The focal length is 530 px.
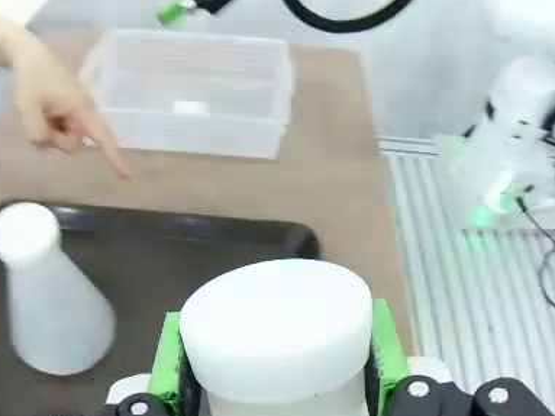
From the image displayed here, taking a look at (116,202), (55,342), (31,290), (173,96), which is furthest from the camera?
(173,96)

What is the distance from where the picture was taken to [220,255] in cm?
58.9

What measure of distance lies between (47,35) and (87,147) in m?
0.34

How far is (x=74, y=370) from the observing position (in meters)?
0.46

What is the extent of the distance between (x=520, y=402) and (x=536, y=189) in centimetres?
95.9

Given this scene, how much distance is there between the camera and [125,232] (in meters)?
0.59

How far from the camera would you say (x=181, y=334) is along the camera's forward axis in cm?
13.9

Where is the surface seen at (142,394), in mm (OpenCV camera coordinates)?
(-31, 44, 114)

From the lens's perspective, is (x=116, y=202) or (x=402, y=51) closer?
(x=116, y=202)

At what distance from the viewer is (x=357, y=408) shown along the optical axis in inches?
5.57

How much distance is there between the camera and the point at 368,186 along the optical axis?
27.69 inches

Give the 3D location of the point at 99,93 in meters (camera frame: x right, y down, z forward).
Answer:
(-0.261, -0.168, 0.729)

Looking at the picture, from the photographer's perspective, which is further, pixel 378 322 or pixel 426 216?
pixel 426 216

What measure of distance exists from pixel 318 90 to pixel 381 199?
24.0cm

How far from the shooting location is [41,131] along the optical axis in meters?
0.49

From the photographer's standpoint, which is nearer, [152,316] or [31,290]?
[31,290]

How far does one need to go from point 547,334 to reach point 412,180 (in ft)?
1.24

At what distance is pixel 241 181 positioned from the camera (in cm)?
67.8

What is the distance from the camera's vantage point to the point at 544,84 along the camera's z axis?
2.546ft

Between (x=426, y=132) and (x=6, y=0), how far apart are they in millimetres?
1490

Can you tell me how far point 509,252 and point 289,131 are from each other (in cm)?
46.3

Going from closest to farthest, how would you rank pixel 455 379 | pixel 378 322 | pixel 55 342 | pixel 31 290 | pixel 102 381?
1. pixel 378 322
2. pixel 31 290
3. pixel 55 342
4. pixel 102 381
5. pixel 455 379

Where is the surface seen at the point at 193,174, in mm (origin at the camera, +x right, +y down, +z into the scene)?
(-109, -43, 675)
